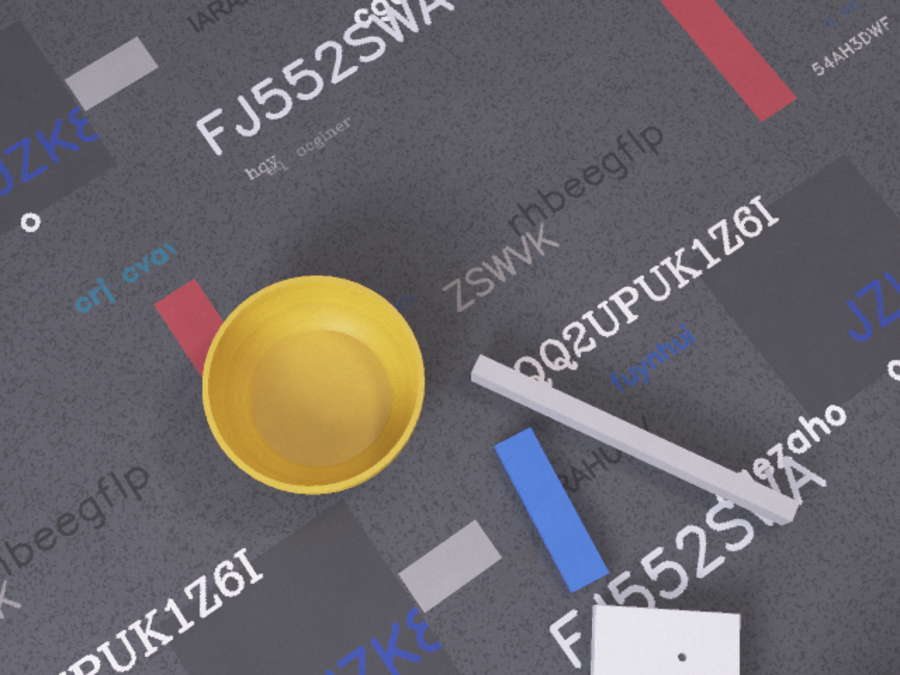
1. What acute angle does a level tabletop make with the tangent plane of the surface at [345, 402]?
about 0 deg
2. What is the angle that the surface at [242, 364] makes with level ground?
about 52 deg
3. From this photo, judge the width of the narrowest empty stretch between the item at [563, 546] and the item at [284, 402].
about 44 millimetres
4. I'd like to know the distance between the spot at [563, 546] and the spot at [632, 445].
about 60 millimetres
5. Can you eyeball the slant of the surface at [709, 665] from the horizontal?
about 0 deg
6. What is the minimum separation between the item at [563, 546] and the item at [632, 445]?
about 11 millimetres
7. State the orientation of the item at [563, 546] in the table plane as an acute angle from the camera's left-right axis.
about 63 deg
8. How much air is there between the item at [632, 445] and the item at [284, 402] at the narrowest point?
about 27 millimetres
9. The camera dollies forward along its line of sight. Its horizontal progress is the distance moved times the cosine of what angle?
about 75 deg
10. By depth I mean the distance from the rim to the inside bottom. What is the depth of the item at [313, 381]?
about 35 millimetres
